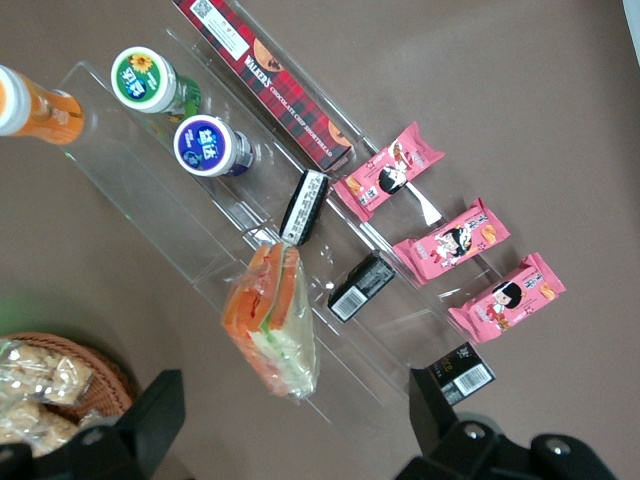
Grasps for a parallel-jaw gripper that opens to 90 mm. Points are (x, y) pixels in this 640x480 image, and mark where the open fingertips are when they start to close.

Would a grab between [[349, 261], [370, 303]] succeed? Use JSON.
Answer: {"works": true}

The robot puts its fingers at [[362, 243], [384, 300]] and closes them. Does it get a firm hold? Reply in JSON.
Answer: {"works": true}

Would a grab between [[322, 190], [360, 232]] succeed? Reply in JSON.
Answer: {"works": false, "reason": "slips"}

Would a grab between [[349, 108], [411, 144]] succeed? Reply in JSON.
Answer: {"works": false, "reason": "finger_hits_object"}

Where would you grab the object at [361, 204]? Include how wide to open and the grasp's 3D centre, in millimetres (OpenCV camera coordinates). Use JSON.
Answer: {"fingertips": [[367, 151], [405, 194]], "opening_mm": 69, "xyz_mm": [75, -82, 465]}

